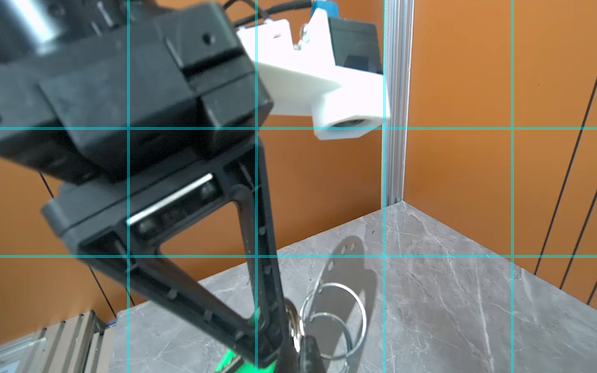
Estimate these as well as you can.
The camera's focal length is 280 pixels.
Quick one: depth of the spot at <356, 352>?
The camera sees the spot at <356, 352> at a depth of 40.6 centimeters.
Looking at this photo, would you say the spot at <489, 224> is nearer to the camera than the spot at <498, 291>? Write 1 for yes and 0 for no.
0
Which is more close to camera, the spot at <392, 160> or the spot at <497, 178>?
Comparing the spot at <392, 160> with the spot at <497, 178>, the nearer to the camera is the spot at <497, 178>.
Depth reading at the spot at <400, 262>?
The scene depth at the spot at <400, 262> is 55.9 centimeters.
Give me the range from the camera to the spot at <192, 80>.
The spot at <192, 80> sits 6.9 centimeters from the camera.
